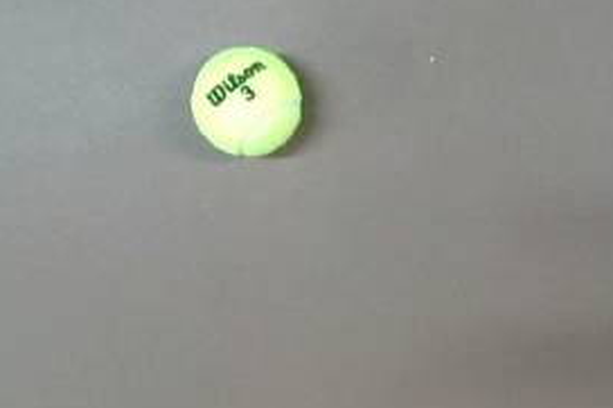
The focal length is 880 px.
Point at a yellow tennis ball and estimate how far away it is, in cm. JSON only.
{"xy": [244, 93], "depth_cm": 53.4}
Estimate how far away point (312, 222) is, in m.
0.60
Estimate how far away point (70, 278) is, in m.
0.61
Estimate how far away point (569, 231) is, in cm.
60.0
